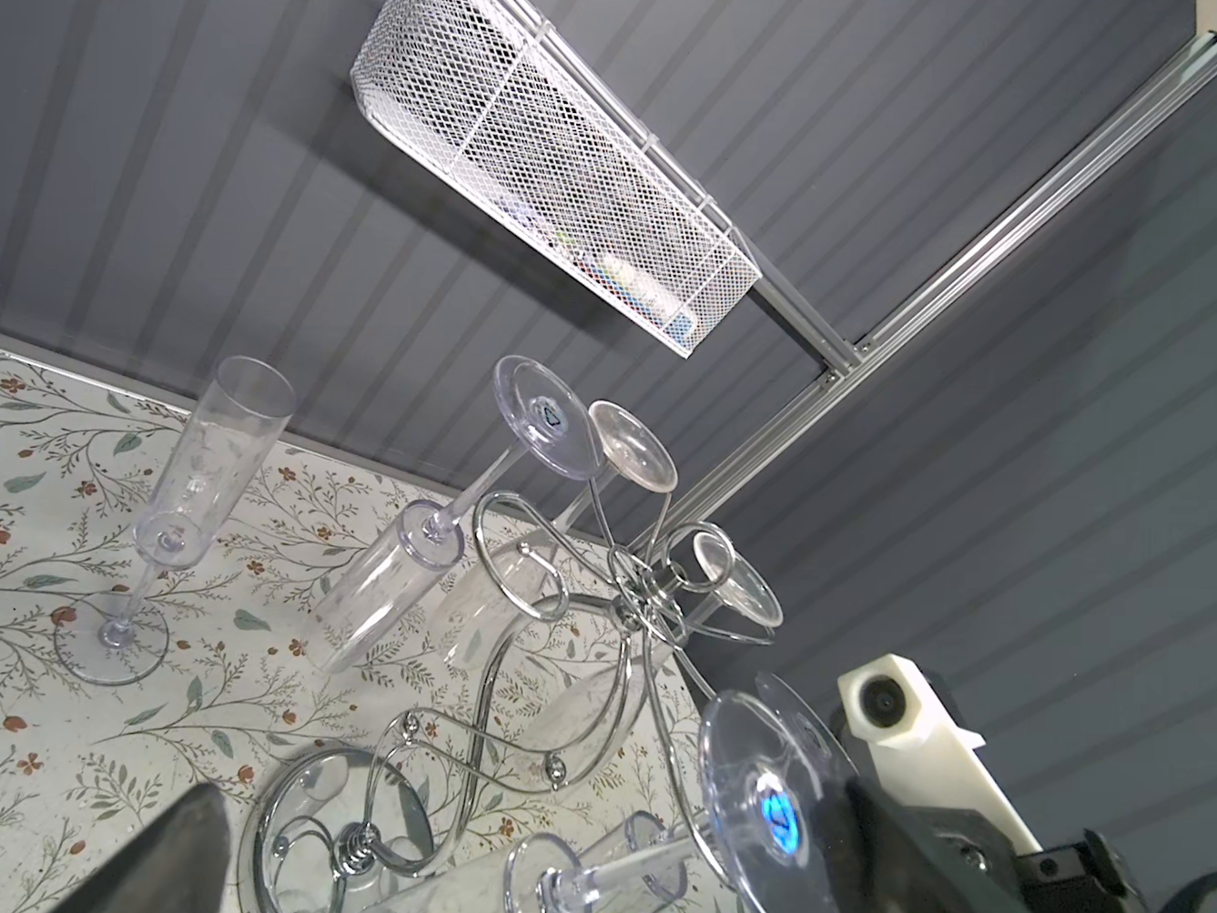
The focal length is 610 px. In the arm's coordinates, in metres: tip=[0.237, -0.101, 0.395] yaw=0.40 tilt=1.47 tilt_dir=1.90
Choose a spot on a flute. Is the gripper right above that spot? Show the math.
Flute: pixel (183, 523)
Going straight down, the gripper lands: below the picture
Error right in the picture ≈ -0.078 m
Error up in the picture ≈ 0.244 m
Picture right, in the arm's axes = (cos(yaw), sin(yaw)) = (cos(0.40), sin(0.40)) = (0.921, 0.389)
Picture up, in the arm's axes = (-sin(yaw), cos(yaw)) = (-0.389, 0.921)
Move = error right × picture right + error up × picture up = -0.078 × (0.921, 0.389) + 0.244 × (-0.389, 0.921) = (-0.167, 0.194) m
Target = tip + move = (0.237, -0.101) + (-0.167, 0.194) = (0.070, 0.093) m
Distance to move = √((-0.167)² + 0.194²) = 0.256 m
Lined up (within 0.02 m)? 0.256 ≥ 0.02, so no
